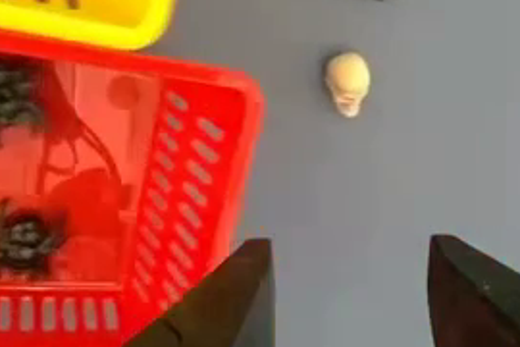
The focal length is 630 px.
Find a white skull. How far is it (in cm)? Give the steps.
Position in the image: (349, 78)
Edge pixels: (348, 53), (348, 116)
Apparent size = 116 - 53 = 63 px
Actual size: about 2.4 cm
Depth = focal length * actual size / apparent size = 630 * 2.4 / 63 = 24.0 cm
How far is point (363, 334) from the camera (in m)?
0.29
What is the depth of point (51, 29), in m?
0.14
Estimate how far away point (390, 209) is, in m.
0.27
